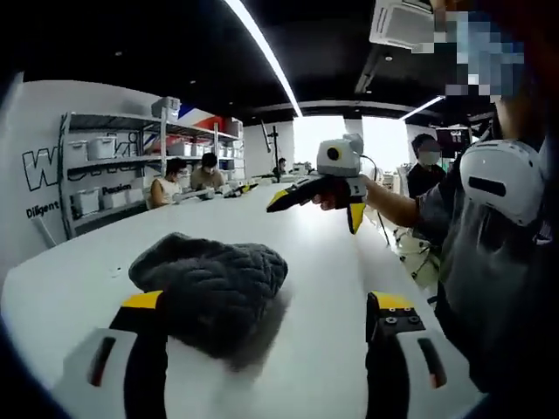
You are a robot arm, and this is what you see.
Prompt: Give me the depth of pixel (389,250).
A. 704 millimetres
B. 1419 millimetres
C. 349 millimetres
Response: C

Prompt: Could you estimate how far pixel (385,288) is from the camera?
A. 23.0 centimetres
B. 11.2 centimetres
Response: A

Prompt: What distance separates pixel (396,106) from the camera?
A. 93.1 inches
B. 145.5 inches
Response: B

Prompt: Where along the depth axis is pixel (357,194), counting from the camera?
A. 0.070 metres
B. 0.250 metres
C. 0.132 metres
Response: B

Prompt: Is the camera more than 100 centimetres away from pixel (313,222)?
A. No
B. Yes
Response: A

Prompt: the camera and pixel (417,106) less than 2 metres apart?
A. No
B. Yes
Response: A

